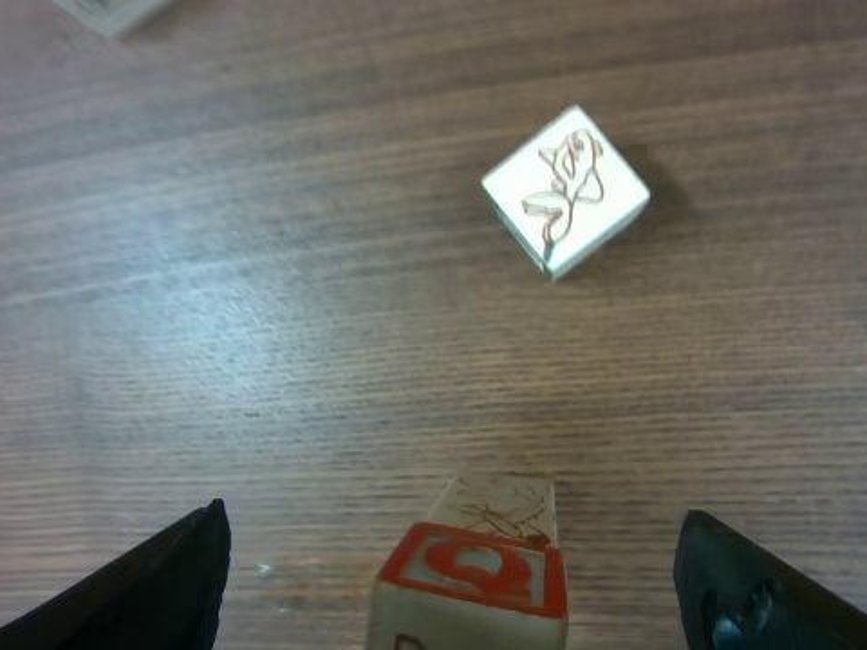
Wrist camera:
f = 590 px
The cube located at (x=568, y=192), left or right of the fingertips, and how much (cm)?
2.8 centimetres to the right
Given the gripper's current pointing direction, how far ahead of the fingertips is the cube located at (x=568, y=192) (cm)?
7.3 centimetres
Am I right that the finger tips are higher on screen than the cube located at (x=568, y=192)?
no
